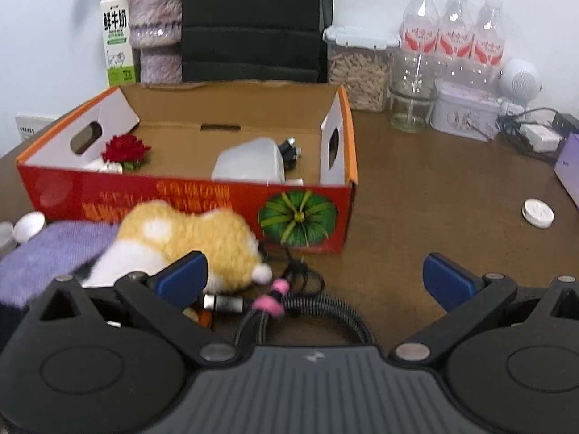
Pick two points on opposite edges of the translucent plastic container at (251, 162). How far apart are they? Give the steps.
True span ≈ 6.2 cm
Opposite edges: (216, 160), (282, 160)
Span in the image = 282 - 216 = 66 px
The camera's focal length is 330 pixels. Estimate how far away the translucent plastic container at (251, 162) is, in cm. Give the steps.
Distance = focal length · true span / span in the image = 330 · 6.2 / 66 = 31.0 cm
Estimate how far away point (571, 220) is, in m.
0.315
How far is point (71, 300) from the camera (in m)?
0.065
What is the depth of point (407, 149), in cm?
43.1
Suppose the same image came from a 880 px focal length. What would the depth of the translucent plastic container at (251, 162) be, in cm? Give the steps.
Distance = focal length · true span / span in the image = 880 · 6.2 / 66 = 82.7 cm
